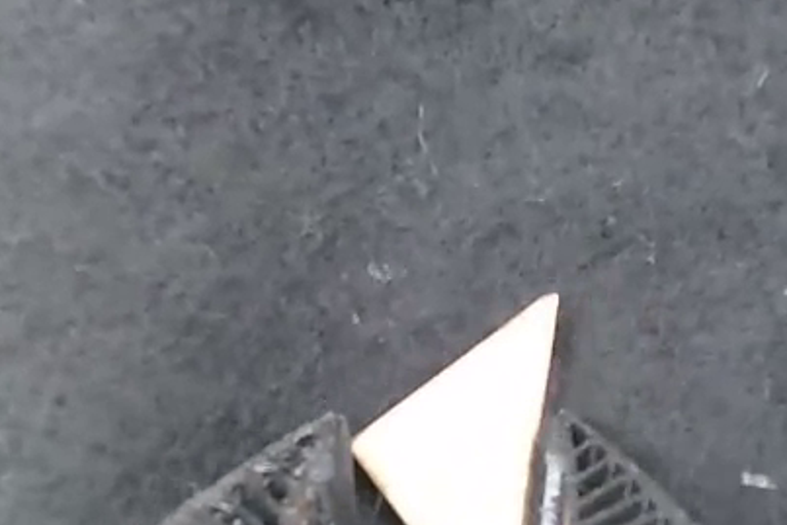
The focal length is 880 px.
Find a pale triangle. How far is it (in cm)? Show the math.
Pixel: (469, 459)
Edge pixels: (351, 446), (531, 472)
Span in pixels = √((531 − 351)² + (472 − 446)²) = 182 px
Real span ≈ 2.5 cm
Distance = focal length × real span / span in pixels = 880 × 2.5 / 182 = 12.1 cm
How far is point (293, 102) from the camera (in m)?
0.12
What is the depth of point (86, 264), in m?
0.12
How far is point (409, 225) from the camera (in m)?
0.12
